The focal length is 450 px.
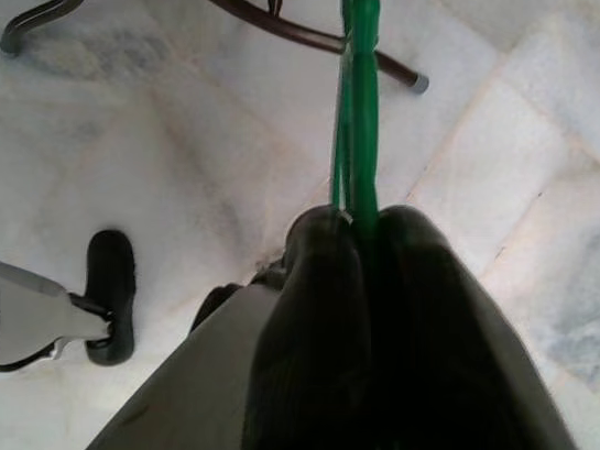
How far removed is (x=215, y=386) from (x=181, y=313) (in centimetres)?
54.7

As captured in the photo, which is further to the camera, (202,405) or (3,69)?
(3,69)

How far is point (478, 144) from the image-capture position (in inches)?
24.03

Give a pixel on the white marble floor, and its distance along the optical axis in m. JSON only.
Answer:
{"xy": [192, 166], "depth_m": 0.630}

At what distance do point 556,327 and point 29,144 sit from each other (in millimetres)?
794

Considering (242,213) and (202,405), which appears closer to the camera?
(202,405)

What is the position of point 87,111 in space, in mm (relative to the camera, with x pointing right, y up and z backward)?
(-310, 165, -636)

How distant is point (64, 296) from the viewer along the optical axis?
470mm

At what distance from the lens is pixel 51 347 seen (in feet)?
1.475

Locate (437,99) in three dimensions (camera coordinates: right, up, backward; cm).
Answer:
(19.2, 17.5, -61.2)

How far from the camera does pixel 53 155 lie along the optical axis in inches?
25.19

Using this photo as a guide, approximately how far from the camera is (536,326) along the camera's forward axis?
2.012 feet

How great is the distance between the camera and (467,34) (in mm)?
609

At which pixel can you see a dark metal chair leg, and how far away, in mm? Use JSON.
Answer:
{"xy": [269, 21], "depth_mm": 485}

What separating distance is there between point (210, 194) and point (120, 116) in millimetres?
175

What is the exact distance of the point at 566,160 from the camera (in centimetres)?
60.5

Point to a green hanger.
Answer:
(363, 68)

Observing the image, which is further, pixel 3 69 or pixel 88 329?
pixel 3 69

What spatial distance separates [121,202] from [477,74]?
53.7cm

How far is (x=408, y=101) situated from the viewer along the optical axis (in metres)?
0.614
